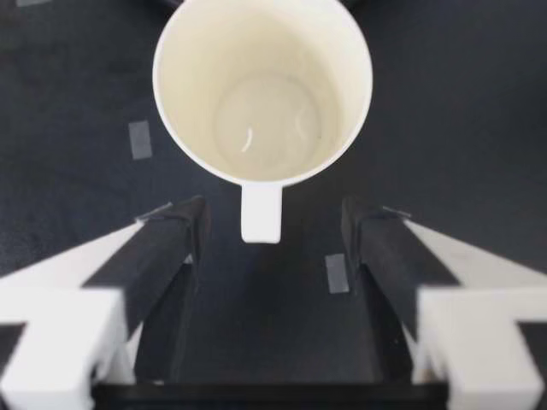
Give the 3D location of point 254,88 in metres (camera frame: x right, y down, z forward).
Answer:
(-0.009, -0.064, 0.278)

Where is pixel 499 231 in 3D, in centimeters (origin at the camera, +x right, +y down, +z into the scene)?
(11.6, 0.9, 27.6)

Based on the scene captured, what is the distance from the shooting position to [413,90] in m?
0.282

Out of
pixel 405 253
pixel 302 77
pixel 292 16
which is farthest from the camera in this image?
pixel 302 77

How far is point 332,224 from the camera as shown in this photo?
27.7 cm

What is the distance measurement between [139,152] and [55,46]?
72 mm

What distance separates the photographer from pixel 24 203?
27.8cm

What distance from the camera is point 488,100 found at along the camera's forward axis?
0.924 ft

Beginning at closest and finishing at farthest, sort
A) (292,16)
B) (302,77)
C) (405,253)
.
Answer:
(405,253), (292,16), (302,77)

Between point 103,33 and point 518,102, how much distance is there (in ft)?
0.717

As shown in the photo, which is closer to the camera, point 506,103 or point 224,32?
point 224,32

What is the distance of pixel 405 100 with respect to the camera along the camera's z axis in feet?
0.924

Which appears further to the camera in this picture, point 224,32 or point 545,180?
point 545,180

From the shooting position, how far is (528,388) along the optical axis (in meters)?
0.055

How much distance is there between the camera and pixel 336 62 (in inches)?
8.65

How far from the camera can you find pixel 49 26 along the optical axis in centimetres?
28.4

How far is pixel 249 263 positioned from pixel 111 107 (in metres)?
0.108

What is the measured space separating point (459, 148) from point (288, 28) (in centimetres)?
11.4

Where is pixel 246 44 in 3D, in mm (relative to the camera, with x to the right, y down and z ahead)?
(-11, -74, 240)

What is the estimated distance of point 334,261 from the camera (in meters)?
0.275

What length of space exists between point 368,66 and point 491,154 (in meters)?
0.125

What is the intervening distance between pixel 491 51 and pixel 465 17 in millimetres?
23
